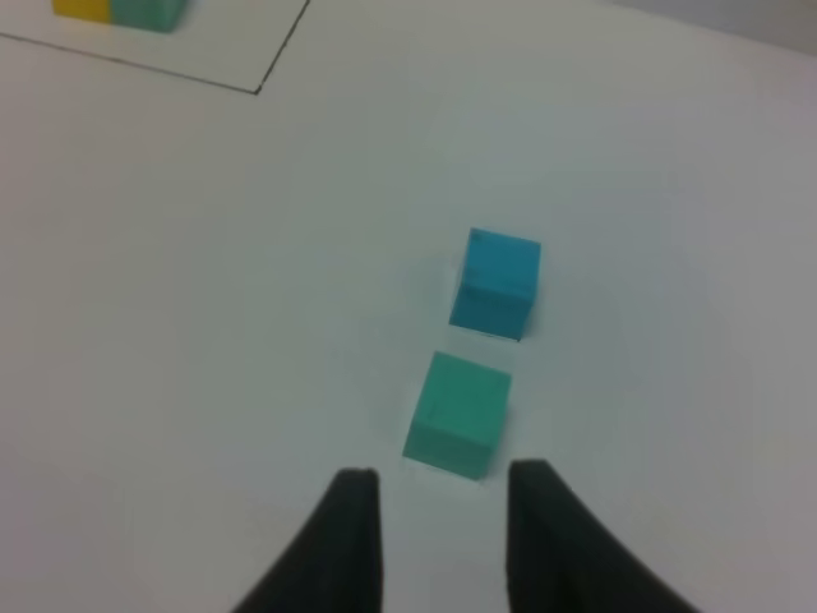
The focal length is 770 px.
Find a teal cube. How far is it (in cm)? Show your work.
Location: (460, 414)
Edges: (443, 468), (478, 364)
Size in the image = sqrt((478 - 443)^2 + (468 - 364)^2) = 110 px
Real size: about 5.3 cm
Depth = focal length * real size / size in the image = 770 * 5.3 / 110 = 37.1 cm
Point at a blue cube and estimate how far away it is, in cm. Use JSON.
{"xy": [499, 280], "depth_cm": 40.7}
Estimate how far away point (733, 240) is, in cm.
50.4
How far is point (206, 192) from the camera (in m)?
0.471
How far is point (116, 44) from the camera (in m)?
0.543
